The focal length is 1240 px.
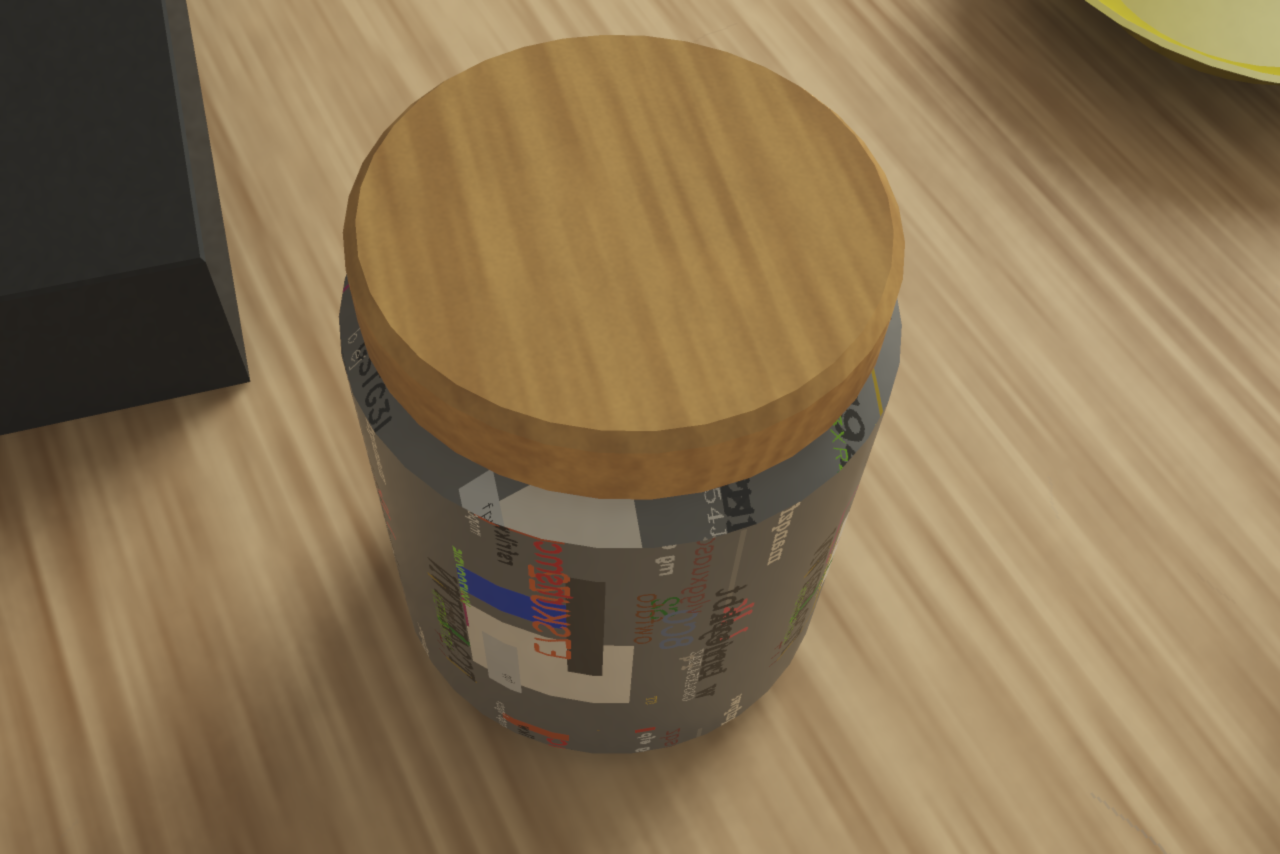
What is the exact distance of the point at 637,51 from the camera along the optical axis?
19.1 cm

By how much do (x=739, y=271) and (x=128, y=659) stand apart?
15.3 centimetres

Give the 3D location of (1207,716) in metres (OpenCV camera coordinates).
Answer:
(0.113, 0.058, 0.247)

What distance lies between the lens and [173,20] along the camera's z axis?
302 millimetres

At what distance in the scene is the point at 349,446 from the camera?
10.81 inches

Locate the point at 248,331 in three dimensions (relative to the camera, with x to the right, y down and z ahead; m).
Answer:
(-0.092, -0.022, 0.291)

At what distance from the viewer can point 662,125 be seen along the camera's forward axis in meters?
0.182

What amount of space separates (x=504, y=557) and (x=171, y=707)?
0.103m

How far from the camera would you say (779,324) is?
0.532ft

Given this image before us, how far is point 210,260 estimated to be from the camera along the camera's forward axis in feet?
0.846

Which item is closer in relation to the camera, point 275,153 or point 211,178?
point 211,178

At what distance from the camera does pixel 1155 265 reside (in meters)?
0.314

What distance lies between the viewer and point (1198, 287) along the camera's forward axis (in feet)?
1.019

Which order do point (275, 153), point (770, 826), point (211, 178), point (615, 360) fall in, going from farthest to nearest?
point (275, 153)
point (211, 178)
point (770, 826)
point (615, 360)

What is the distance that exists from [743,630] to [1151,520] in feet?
0.394

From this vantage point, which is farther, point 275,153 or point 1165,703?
point 275,153

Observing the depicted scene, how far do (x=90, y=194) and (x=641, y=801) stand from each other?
0.166m
